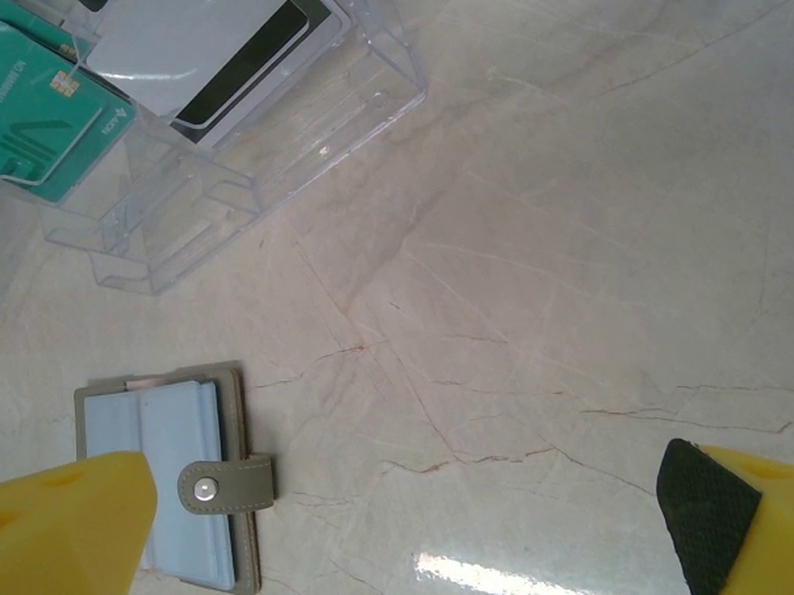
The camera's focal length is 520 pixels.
The card holder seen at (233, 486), left of the hand or right of it?
(A) left (B) right

(A) left

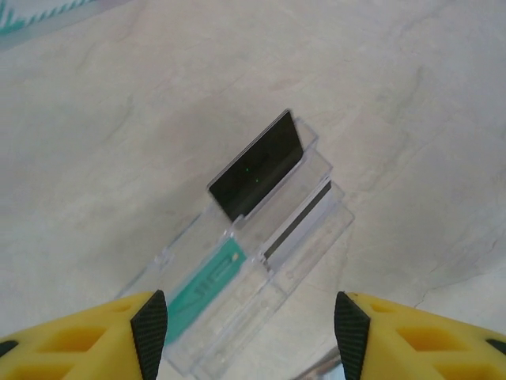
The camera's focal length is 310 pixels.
The teal card seen at (222, 268), left of the hand or right of it?
(A) right (B) left

(B) left

